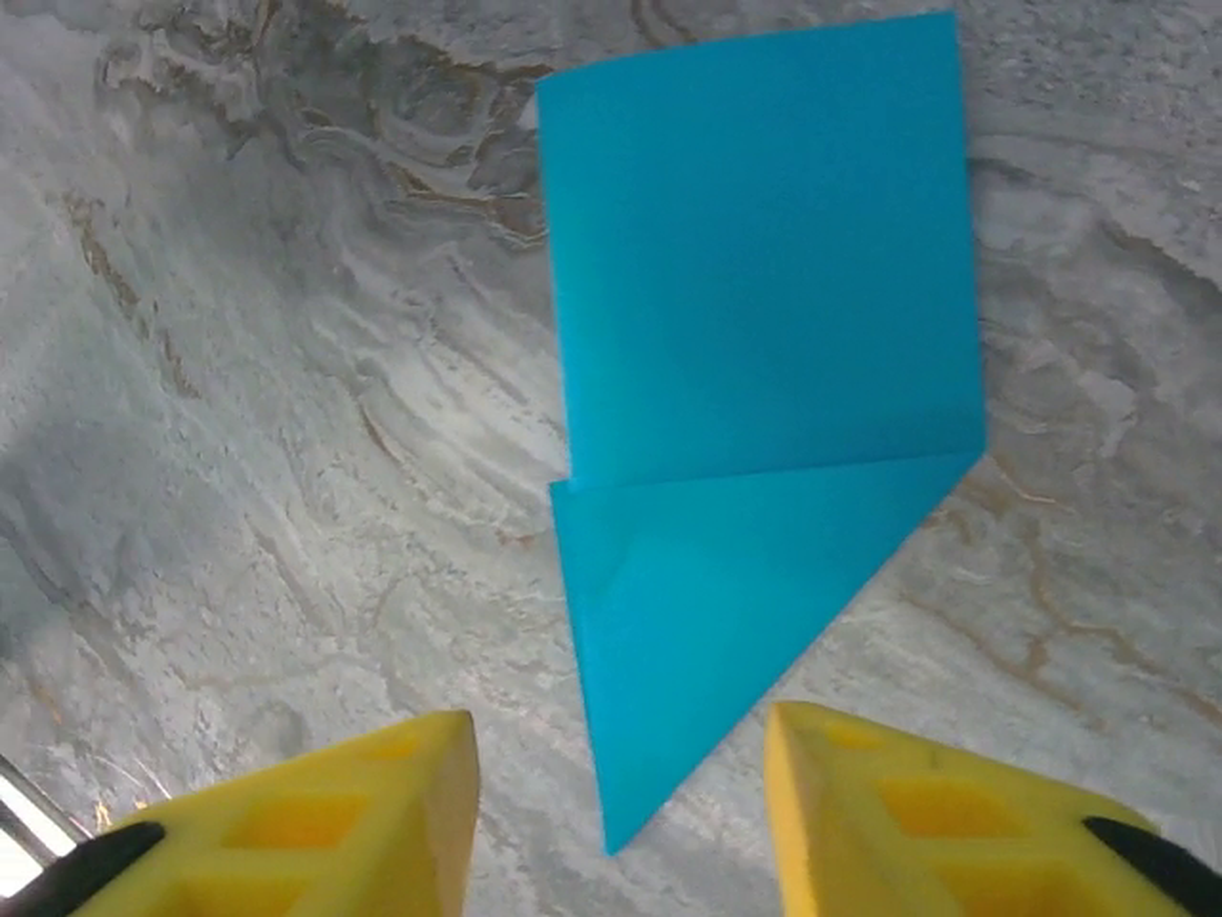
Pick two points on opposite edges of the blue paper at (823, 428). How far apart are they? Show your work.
Actual span ≈ 9.6 cm
Endpoints: (570, 446), (981, 418)
Span in the image = sqrt((981 - 570)^2 + (446 - 418)^2) = 412 px
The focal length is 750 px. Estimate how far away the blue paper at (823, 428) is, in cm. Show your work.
Distance from the camera = focal length * actual span / span in the image = 750 * 9.6 / 412 = 17.5 cm
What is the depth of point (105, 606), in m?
0.280
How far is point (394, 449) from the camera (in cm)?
23.3
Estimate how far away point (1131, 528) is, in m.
0.156
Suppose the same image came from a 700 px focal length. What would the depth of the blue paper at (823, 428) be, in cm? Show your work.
Distance from the camera = focal length * actual span / span in the image = 700 * 9.6 / 412 = 16.3 cm
